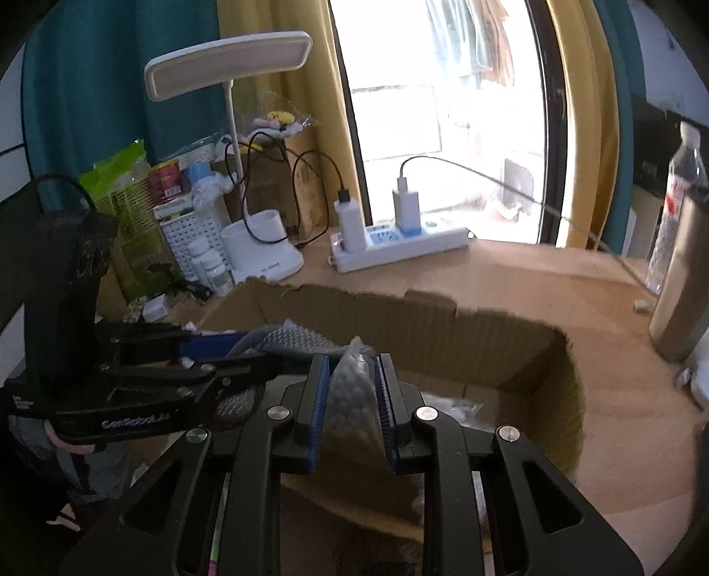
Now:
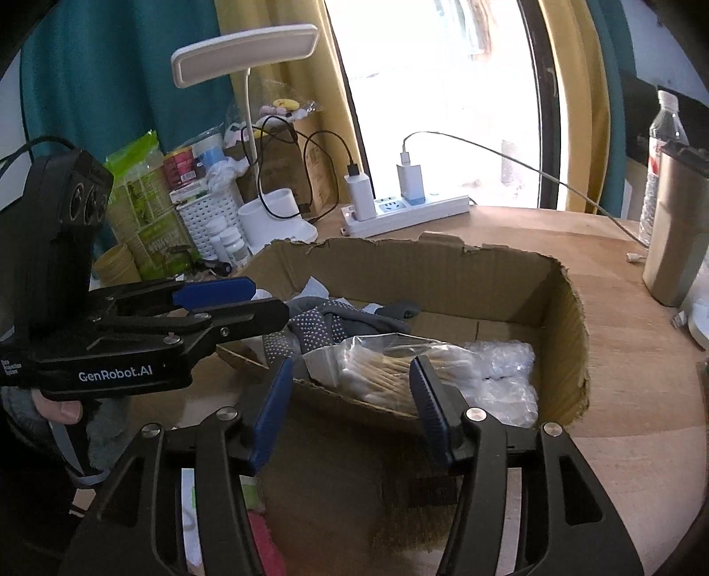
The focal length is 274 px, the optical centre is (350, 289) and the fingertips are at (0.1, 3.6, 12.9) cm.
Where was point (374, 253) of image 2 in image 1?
[354, 305]
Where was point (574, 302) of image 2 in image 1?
[574, 379]
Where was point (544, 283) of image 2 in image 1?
[543, 353]
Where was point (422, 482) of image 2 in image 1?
[379, 565]
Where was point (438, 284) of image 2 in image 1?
[423, 343]
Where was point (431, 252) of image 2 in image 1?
[418, 311]
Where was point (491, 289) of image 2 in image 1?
[483, 355]
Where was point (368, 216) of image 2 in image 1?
[357, 247]
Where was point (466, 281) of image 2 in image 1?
[455, 343]
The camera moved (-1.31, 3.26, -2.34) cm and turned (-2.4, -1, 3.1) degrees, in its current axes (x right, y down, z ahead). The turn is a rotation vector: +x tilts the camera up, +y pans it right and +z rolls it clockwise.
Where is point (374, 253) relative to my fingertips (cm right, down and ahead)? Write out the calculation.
In image 1: (354, 305)
Lens distortion: small
With the camera's turn undone = (354, 305) rotated by (2.4, 1, -3.1) degrees = (359, 293)
Parallax in y = 293 − 253 = 40 px
Pixels from centre = 293 − 289 = 4 px
Depth = (focal length × move down − pixels from centre × move ahead) / parallax = (274 × 3.26 − 4 × (-2.34)) / 40 = (893.24 − (-9.36)) / 40 = 902.6 / 40 = 22.6 cm
Right of the camera = (x − centre x) × depth / focal length = (374 − 350) × 22.6 / 274 = 2.0 cm
Down from the camera = (y − centre y) × depth / focal length = (253 − 289) × 22.6 / 274 = -3.0 cm
Offset = (right, down, depth) − fingertips = (2.0, -3.0, 22.6) − (0.1, 3.6, 12.9) = (1.9, -6.6, 9.7) cm
Is that point where the fingertips would close? no
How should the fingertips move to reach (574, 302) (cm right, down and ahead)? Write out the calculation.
In image 1: (574, 379)
Lens distortion: too large to triangulate
Depth by eye ≈ 12.2 cm
Right of the camera ≈ 13.4 cm
Down from the camera ≈ 0.8 cm
Offset = (right, down, depth) − fingertips = (13.4, 0.8, 12.2) − (0.1, 3.6, 12.9) = (13.3, -2.8, -0.7) cm
Is that point where the fingertips would close? no
